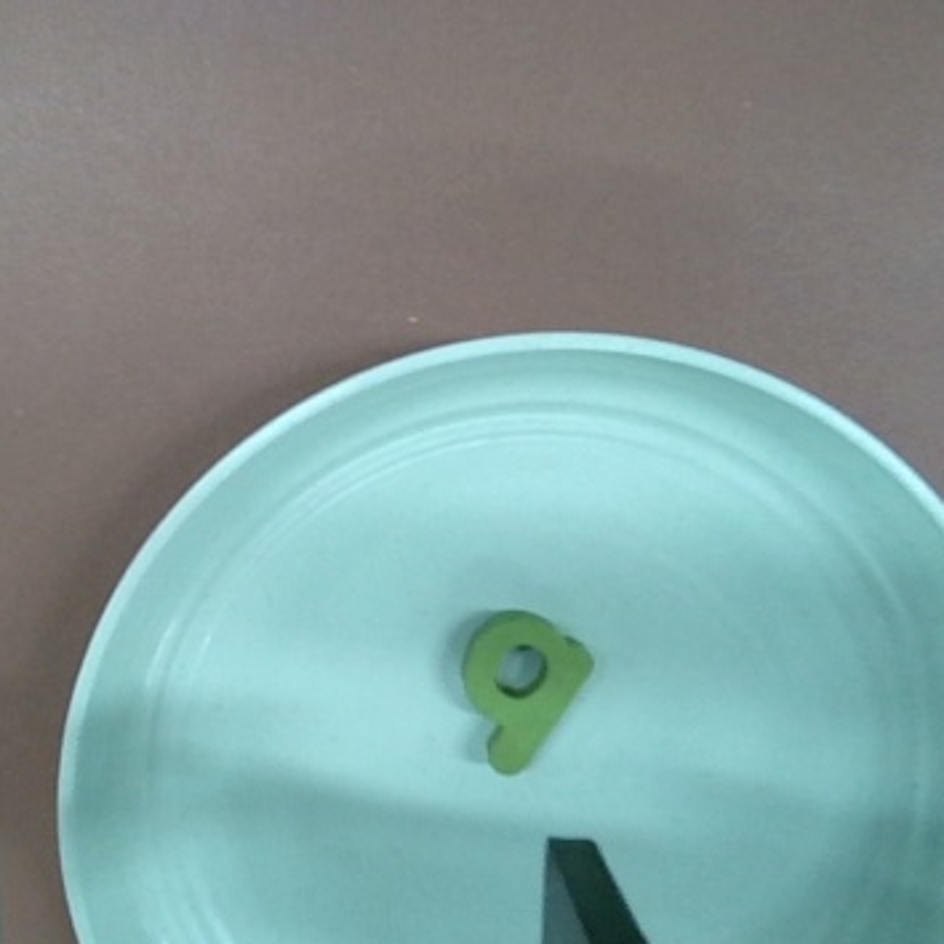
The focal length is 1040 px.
<question>Say whether the plate located at column 798, row 756 is less than 10 centimetres from the pincer tips.
a) Yes b) No</question>
<answer>b</answer>
